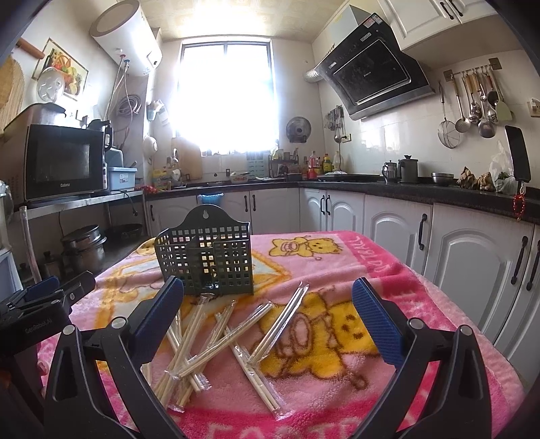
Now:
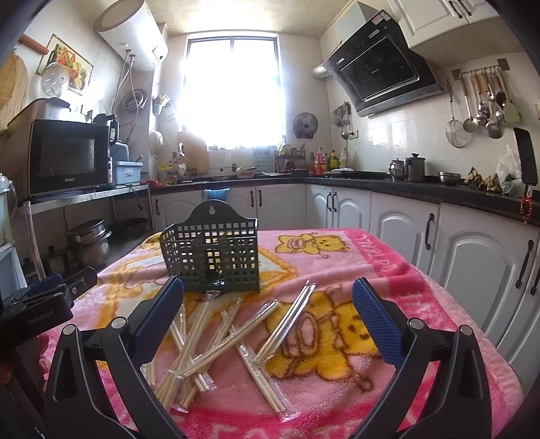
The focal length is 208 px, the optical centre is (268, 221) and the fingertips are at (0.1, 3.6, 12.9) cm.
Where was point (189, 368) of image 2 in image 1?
[185, 369]
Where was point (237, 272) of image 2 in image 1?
[230, 275]
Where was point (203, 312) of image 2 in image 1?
[198, 315]
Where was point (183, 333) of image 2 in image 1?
[178, 335]
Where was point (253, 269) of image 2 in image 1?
[247, 272]
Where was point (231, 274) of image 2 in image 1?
[224, 277]
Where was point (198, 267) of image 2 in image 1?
[193, 271]
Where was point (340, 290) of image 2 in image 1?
[333, 291]
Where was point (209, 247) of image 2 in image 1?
[203, 251]
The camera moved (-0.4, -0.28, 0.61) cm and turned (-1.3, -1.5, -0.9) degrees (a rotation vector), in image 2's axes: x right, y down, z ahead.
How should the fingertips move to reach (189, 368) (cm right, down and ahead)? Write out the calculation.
Match in image 1: (185, 369)
Lens distortion: too large to triangulate
Estimated depth ≈ 16.8 cm
Right of the camera ≈ -8.3 cm
Down from the camera ≈ 15.6 cm
Offset = (right, down, depth) - fingertips = (-8.3, 15.6, 16.8) - (0.1, 3.6, 12.9) = (-8.4, 12.0, 3.9) cm
If I closed now, would that point be between the fingertips? no
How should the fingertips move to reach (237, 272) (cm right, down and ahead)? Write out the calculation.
Match in image 1: (230, 275)
Lens distortion: small
Without the rotation = (230, 275) rotated by (1.3, 1.5, 0.9) degrees = (235, 269)
Shift in y = 269 - 272 = -3 px, too small to triangulate
Estimated depth ≈ 35.8 cm
Right of the camera ≈ -5.5 cm
Down from the camera ≈ 9.0 cm
Offset = (right, down, depth) - fingertips = (-5.5, 9.0, 35.8) - (0.1, 3.6, 12.9) = (-5.6, 5.4, 22.9) cm
If I closed now, would that point be between the fingertips? no
